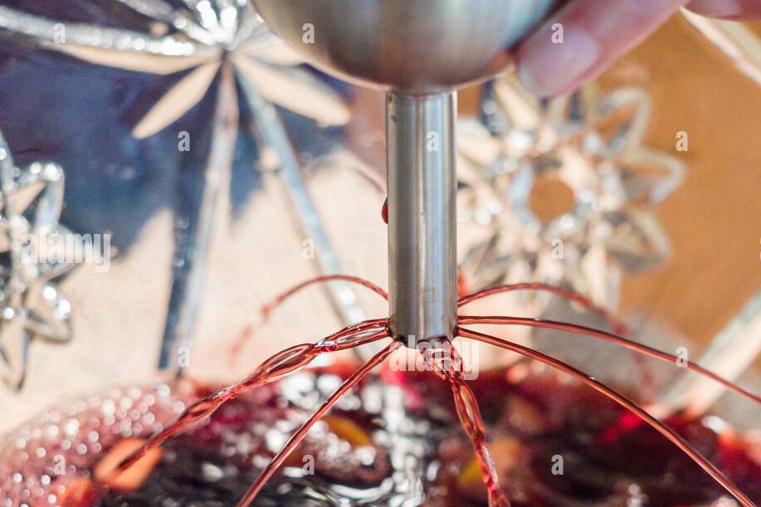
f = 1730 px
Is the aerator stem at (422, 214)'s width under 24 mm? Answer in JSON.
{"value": true}
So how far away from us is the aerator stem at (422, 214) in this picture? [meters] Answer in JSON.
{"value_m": 0.319}
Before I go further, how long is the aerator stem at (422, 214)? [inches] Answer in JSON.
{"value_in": 1.8}
